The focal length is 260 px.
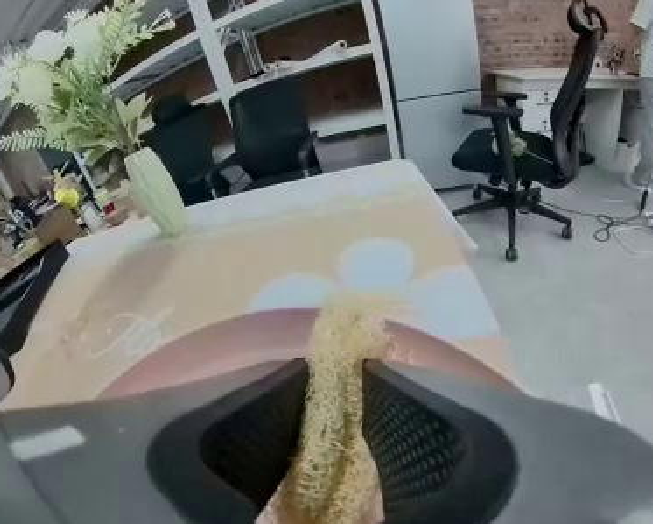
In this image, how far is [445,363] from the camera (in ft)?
0.344

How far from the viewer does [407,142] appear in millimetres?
1502

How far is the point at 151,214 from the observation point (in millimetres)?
333

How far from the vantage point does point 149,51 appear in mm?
1765

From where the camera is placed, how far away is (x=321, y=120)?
1.768m

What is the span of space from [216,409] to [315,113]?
2267 mm

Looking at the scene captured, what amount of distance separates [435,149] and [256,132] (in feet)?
3.610

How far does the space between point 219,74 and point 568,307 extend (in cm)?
222.7

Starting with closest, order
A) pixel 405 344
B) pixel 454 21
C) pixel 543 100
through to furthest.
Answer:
1. pixel 405 344
2. pixel 454 21
3. pixel 543 100

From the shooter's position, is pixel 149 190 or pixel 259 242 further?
pixel 149 190

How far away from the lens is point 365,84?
1.737 meters

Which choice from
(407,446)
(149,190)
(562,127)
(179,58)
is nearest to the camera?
(407,446)

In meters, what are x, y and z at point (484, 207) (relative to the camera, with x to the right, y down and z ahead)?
(0.874, -0.286, 1.306)

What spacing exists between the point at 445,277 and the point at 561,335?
1.037m

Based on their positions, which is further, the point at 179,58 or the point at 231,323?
the point at 179,58

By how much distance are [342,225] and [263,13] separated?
1.789 metres

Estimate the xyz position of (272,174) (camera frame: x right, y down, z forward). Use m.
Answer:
(-0.313, -0.494, 1.436)

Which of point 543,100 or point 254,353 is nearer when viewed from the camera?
point 254,353

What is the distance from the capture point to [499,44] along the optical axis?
4.512 feet

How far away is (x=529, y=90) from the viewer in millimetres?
1163

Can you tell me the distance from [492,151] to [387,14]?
935 mm

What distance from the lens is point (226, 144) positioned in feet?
6.244

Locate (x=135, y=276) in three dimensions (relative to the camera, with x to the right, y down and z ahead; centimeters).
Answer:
(-23.9, 2.3, 29.5)
